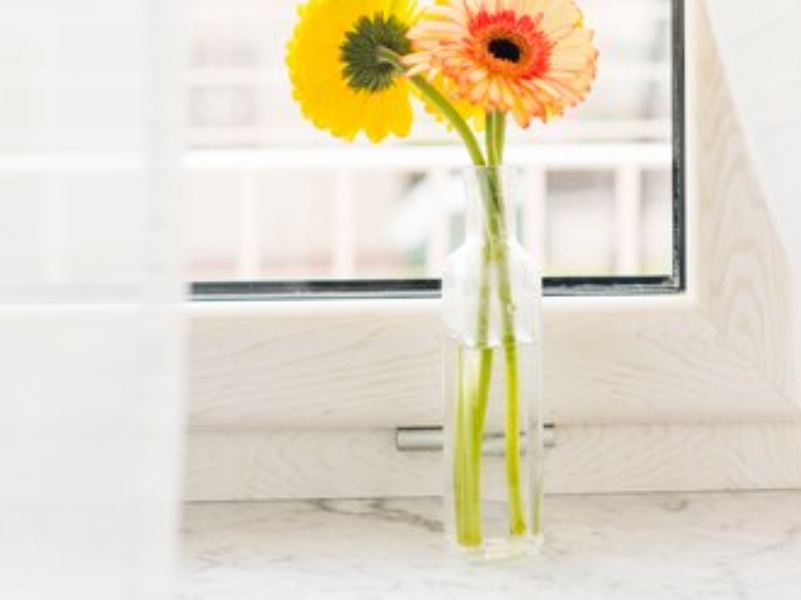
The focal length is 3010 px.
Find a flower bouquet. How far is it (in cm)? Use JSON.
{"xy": [491, 270], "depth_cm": 154.3}
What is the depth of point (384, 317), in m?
1.616
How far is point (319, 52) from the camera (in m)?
1.553
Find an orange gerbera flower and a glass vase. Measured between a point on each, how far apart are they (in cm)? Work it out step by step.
Orange gerbera flower: pixel (506, 44), depth ≈ 152.4 cm
Glass vase: pixel (491, 377), depth ≈ 155.1 cm
Gap across the image ≈ 17.3 cm
Depth gap = 155.1 - 152.4 = 2.7 cm
Straight-line distance = sqrt(gap across the image^2 + depth gap^2) = sqrt(17.3^2 + 2.7^2) = 17.5 cm
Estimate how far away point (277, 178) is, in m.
1.637
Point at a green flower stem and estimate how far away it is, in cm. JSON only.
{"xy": [464, 372], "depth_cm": 154.5}
